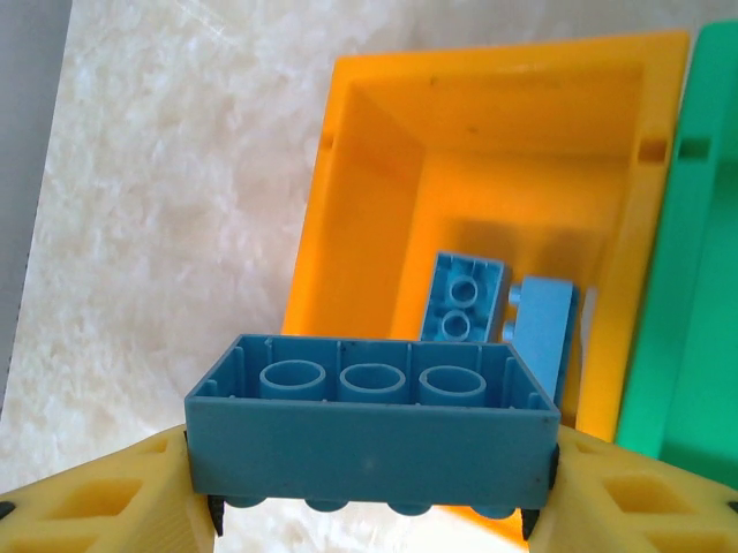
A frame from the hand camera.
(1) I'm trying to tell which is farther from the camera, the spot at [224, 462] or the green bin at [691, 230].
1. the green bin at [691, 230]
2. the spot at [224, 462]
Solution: 1.
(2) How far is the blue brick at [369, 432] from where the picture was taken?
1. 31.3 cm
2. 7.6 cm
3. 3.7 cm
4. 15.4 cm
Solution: 2.
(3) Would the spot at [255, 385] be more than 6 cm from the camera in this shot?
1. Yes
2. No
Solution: 1.
